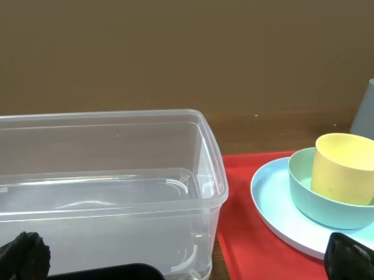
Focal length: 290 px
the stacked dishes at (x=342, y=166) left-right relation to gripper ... right
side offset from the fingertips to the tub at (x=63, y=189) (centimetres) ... left 16.7
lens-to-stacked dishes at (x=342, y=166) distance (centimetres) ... 28.2
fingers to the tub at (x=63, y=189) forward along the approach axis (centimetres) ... 25.3
